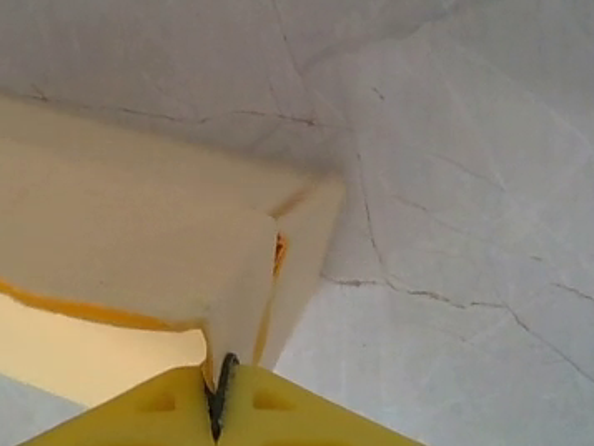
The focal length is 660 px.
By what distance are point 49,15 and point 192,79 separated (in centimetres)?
5.9

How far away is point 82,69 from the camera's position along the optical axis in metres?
0.22

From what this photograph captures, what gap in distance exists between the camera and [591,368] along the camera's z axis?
0.21 metres

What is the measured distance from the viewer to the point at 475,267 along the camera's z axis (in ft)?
0.70

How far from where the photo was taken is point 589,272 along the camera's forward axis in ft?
0.69

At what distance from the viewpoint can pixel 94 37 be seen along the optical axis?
218 millimetres

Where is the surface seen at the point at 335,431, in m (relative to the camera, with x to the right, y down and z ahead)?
(0.004, 0.022, 0.074)

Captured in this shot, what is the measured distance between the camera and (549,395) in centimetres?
21.7

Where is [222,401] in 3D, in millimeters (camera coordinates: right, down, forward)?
(-9, 21, 79)

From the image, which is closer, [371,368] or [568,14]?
[568,14]

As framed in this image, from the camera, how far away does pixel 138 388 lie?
0.08 metres

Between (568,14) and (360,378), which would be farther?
(360,378)

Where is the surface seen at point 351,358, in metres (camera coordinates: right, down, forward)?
(0.017, 0.044, 0.223)

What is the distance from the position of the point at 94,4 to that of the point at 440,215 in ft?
0.45

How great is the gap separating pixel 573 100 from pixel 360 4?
0.07m

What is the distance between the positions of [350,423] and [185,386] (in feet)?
0.07

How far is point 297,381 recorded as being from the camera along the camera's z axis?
0.23 m

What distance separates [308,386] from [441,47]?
0.388 feet

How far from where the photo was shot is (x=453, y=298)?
0.710ft

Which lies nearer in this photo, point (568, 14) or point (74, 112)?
point (568, 14)

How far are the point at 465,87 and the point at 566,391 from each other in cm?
9.8
